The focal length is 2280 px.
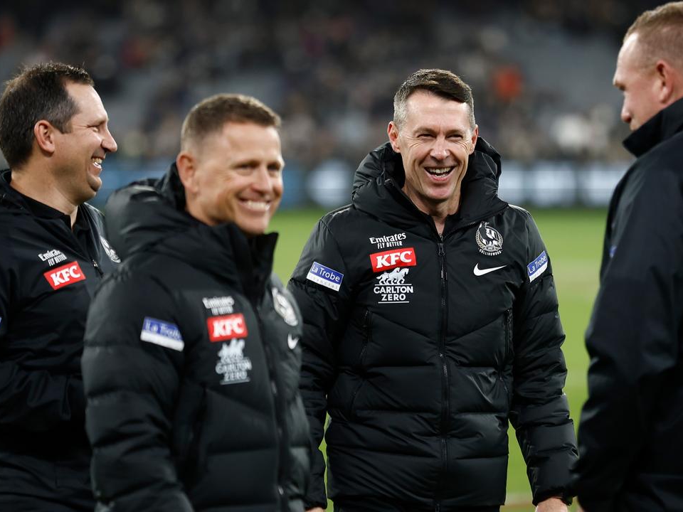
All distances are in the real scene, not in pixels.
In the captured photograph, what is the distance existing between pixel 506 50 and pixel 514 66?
2.28 m

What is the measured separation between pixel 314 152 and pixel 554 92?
35.3 ft

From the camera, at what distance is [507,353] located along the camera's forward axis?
854 centimetres

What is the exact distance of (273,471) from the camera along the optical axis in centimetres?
611

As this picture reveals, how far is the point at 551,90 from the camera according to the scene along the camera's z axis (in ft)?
204

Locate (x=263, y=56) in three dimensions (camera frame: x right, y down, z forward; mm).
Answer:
(-2125, -5443, 62324)

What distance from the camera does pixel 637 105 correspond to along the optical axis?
6.83m

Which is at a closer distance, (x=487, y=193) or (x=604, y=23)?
(x=487, y=193)

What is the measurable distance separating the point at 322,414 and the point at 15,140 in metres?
1.49

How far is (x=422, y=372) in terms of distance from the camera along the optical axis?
27.0 ft

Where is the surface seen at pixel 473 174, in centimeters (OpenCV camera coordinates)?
(52, -32, 892)

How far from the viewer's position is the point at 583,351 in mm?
24602

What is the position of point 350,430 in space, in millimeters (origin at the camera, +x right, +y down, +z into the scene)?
(32, 638, 8337)

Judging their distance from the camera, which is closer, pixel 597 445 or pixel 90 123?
pixel 597 445

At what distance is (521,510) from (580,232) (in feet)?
99.3

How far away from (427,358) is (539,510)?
0.72 m

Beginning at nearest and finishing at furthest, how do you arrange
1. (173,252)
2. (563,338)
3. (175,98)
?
(173,252)
(563,338)
(175,98)

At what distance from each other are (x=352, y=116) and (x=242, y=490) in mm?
51956

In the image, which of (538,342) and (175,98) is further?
(175,98)

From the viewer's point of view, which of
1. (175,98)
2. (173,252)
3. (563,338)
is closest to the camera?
(173,252)

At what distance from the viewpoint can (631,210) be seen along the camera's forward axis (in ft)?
20.8

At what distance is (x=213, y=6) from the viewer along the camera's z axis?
64.5 metres

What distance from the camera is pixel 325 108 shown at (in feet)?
192
